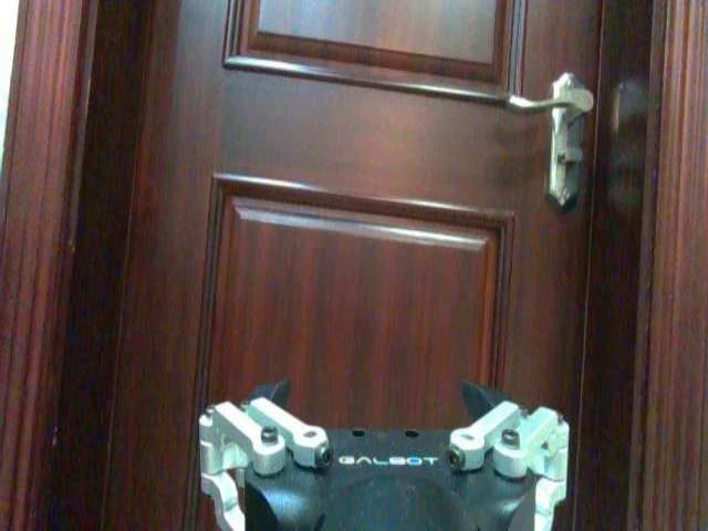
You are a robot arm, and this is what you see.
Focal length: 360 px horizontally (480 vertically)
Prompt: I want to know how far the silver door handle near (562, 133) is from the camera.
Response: 53.0 cm

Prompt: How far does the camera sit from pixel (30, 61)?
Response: 41.1 cm

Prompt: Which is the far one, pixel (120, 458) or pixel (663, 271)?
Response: pixel (120, 458)

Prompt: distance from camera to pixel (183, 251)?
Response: 52.2 cm

